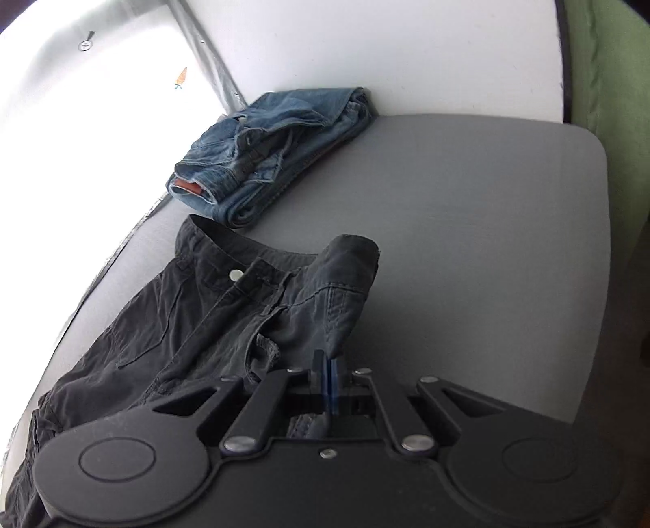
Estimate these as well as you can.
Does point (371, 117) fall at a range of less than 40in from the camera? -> Yes.
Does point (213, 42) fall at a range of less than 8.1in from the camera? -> No.
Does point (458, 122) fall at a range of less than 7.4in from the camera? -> No.
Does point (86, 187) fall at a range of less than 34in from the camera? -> Yes.
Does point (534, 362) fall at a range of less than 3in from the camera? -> No.
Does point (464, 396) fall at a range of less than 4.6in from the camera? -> Yes.
